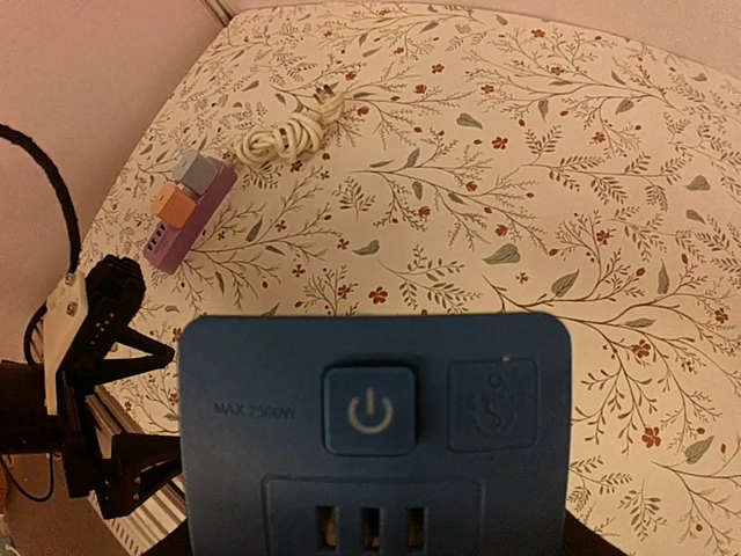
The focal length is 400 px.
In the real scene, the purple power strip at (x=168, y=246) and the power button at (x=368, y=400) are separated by 47.4 cm, point to point.
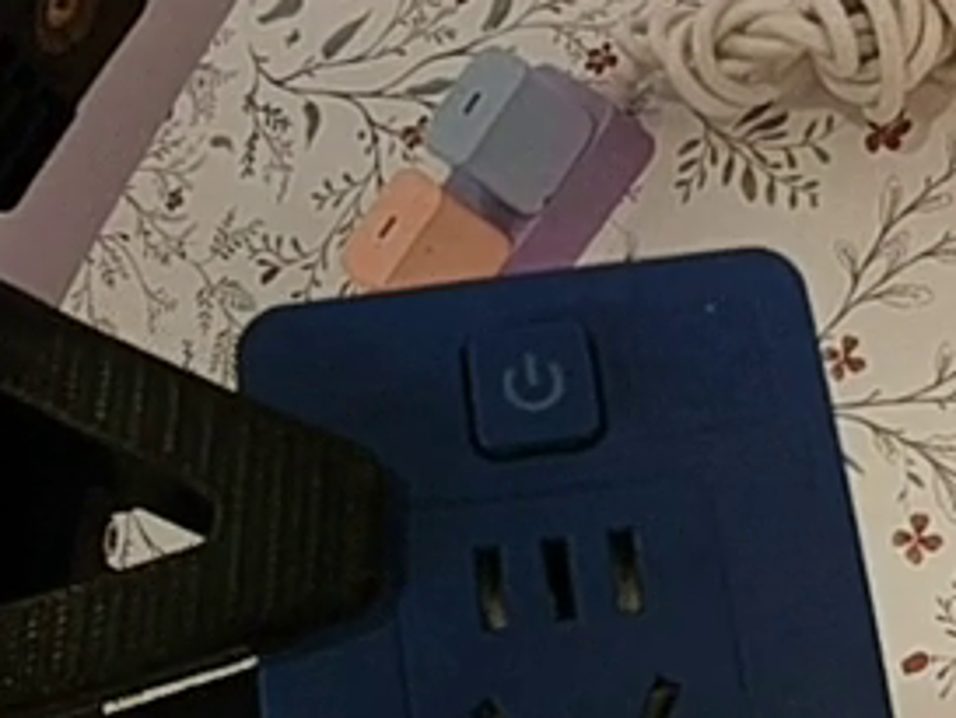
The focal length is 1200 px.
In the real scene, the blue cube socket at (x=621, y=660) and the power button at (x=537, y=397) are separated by 2.6 cm, point to point.
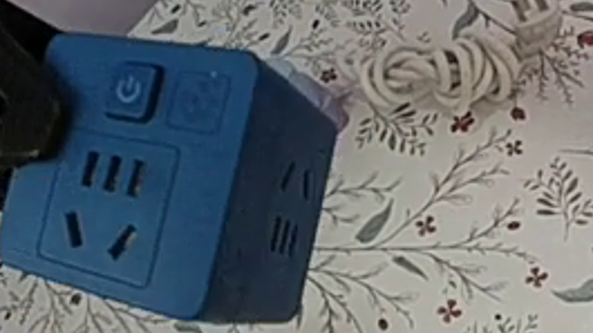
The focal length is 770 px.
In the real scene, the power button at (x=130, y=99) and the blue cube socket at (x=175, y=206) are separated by 2.7 cm, point to point.
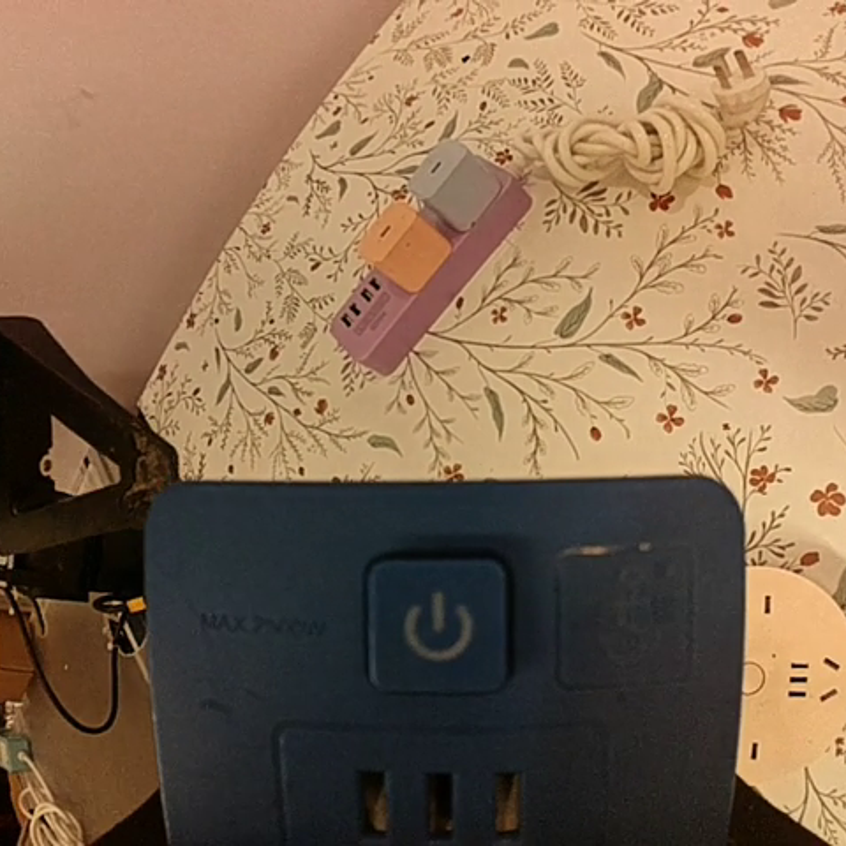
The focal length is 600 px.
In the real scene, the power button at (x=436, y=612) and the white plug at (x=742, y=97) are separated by 33.9 cm, point to point.
